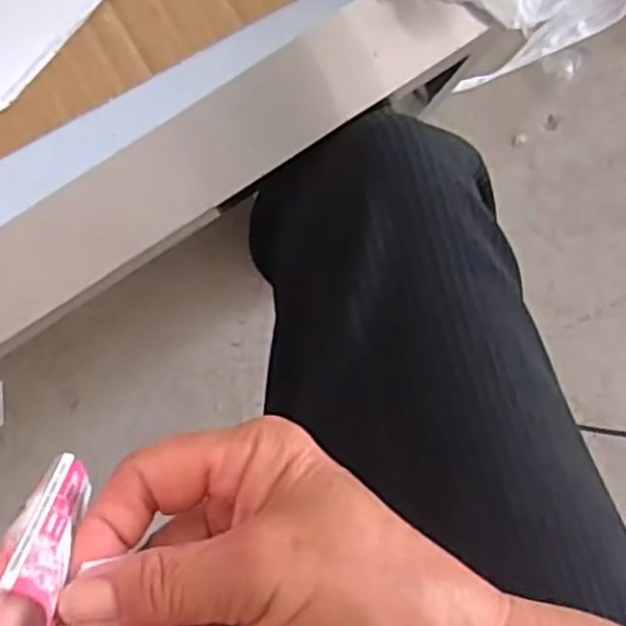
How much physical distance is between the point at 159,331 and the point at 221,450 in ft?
2.02

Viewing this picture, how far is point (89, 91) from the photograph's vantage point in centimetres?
37.9

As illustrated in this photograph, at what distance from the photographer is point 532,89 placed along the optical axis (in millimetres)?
913

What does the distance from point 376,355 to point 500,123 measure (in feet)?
2.04

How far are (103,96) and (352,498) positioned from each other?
0.26 m

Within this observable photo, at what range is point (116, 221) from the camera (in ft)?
1.26

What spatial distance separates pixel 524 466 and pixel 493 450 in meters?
0.01

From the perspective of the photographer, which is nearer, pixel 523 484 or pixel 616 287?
pixel 523 484

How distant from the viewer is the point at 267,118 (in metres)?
0.39

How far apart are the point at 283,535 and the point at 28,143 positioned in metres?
0.26

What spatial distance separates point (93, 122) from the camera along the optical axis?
1.243 ft

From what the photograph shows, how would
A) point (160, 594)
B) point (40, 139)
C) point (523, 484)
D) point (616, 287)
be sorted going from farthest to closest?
1. point (616, 287)
2. point (40, 139)
3. point (523, 484)
4. point (160, 594)

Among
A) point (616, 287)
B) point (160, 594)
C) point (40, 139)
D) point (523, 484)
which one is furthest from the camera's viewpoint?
point (616, 287)

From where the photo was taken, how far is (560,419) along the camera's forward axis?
36.2 centimetres

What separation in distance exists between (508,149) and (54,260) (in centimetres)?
64.9

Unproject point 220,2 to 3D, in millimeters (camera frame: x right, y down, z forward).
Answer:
(-50, -165, 392)

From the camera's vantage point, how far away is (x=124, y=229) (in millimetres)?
384

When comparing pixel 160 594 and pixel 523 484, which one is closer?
pixel 160 594

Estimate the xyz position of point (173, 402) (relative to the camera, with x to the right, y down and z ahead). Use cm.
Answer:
(-15.4, 9.5, 82.7)

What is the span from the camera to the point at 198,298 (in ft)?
2.72

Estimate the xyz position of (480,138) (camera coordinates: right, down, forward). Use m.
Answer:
(0.186, -0.203, 0.898)

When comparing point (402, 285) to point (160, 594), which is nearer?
point (160, 594)

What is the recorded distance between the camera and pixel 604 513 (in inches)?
14.07
